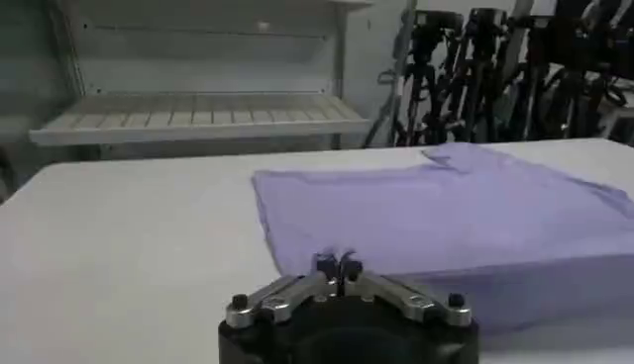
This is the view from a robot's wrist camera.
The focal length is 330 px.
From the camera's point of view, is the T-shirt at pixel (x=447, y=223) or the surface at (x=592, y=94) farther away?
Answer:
The surface at (x=592, y=94).
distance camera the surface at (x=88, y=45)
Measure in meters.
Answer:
About 1.035 m.
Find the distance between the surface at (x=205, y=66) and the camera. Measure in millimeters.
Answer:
About 1162 mm.
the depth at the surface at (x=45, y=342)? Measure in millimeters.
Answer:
About 244 mm.
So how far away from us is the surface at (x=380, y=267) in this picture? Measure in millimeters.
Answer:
About 332 mm.
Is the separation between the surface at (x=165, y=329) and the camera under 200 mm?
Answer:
No.
